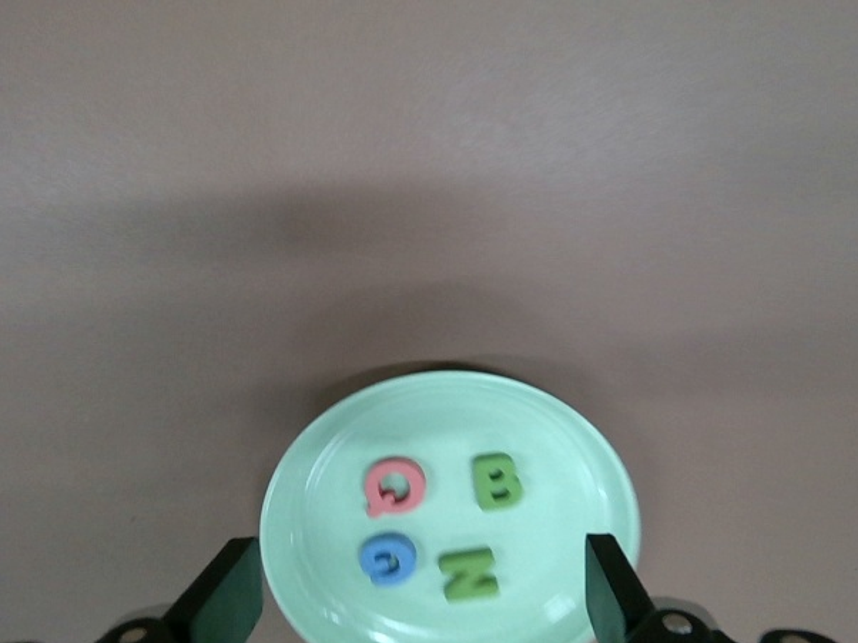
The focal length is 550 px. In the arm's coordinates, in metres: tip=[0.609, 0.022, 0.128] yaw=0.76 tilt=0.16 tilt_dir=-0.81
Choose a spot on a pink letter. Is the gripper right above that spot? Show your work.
Pink letter: at (381, 499)
Spot straight below the gripper: (435, 395)
Gap right in the picture ≈ -0.030 m
Gap up in the picture ≈ -0.059 m
Picture right, in the arm's axes = (cos(yaw), sin(yaw)) = (cos(0.76), sin(0.76)) = (0.725, 0.689)
Picture up, in the arm's axes = (-sin(yaw), cos(yaw)) = (-0.689, 0.725)
Move = gap right · picture right + gap up · picture up = -0.030 · (0.725, 0.689) + (-0.059) · (-0.689, 0.725) = (0.019, -0.063) m
New position = tip + move = (0.609, 0.022) + (0.019, -0.063) = (0.628, -0.041) m
Distance to move = √(0.019² + (-0.063)²) = 0.066 m
Lined up (within 0.02 m)? 0.066 ≥ 0.02, so no
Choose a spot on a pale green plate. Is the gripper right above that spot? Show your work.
Pale green plate: at (401, 633)
Spot straight below the gripper: (435, 395)
Gap right in the picture ≈ -0.024 m
Gap up in the picture ≈ -0.150 m
Picture right, in the arm's axes = (cos(yaw), sin(yaw)) = (cos(0.76), sin(0.76)) = (0.725, 0.689)
Picture up, in the arm's axes = (-sin(yaw), cos(yaw)) = (-0.689, 0.725)
Move = gap right · picture right + gap up · picture up = -0.024 · (0.725, 0.689) + (-0.150) · (-0.689, 0.725) = (0.086, -0.125) m
New position = tip + move = (0.609, 0.022) + (0.086, -0.125) = (0.695, -0.103) m
Distance to move = √(0.086² + (-0.125)²) = 0.152 m
Lined up (within 0.02 m)? 0.152 ≥ 0.02, so no
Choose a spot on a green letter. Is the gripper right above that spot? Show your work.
Green letter: at (471, 583)
Spot straight below the gripper: (435, 395)
Gap right in the picture ≈ 0.018 m
Gap up in the picture ≈ -0.115 m
Picture right, in the arm's axes = (cos(yaw), sin(yaw)) = (cos(0.76), sin(0.76)) = (0.725, 0.689)
Picture up, in the arm's axes = (-sin(yaw), cos(yaw)) = (-0.689, 0.725)
Move = gap right · picture right + gap up · picture up = 0.018 · (0.725, 0.689) + (-0.115) · (-0.689, 0.725) = (0.092, -0.071) m
New position = tip + move = (0.609, 0.022) + (0.092, -0.071) = (0.701, -0.049) m
Distance to move = √(0.092² + (-0.071)²) = 0.116 m
Lined up (within 0.02 m)? 0.116 ≥ 0.02, so no
